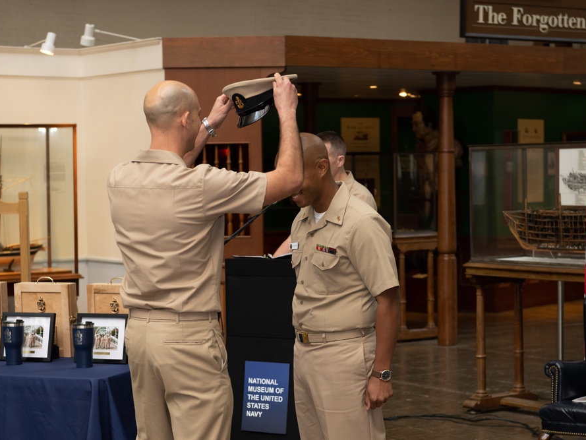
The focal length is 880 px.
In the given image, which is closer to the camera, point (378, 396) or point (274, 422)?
point (378, 396)

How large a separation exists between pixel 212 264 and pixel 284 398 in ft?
4.77

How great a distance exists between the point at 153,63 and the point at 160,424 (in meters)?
5.19

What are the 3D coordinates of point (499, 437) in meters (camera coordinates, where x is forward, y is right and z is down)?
(5.38, 1.27, 1.33)

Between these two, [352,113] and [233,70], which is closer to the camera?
[233,70]

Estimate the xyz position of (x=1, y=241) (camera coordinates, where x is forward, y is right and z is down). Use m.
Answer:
(7.55, -2.51, 0.19)

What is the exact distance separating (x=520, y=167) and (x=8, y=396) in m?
3.88

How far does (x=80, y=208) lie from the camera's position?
802cm

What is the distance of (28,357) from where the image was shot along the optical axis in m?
3.58

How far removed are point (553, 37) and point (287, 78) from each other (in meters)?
6.71

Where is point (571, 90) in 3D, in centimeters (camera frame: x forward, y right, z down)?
(1216, 387, -179)

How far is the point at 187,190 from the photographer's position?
2585mm

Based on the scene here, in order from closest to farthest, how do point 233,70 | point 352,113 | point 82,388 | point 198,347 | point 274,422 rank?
point 198,347
point 82,388
point 274,422
point 233,70
point 352,113

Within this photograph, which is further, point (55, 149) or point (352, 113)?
point (352, 113)

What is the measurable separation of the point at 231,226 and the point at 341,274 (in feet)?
15.4

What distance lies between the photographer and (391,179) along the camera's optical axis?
953 centimetres

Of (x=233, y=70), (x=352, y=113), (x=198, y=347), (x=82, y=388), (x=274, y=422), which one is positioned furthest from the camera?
(x=352, y=113)

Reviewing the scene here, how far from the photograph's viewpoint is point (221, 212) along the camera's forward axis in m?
2.62

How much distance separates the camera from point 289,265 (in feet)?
13.0

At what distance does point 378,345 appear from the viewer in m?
2.88

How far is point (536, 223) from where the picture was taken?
5.79 m

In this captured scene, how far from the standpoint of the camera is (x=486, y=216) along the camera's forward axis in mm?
6141

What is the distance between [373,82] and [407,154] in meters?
0.87
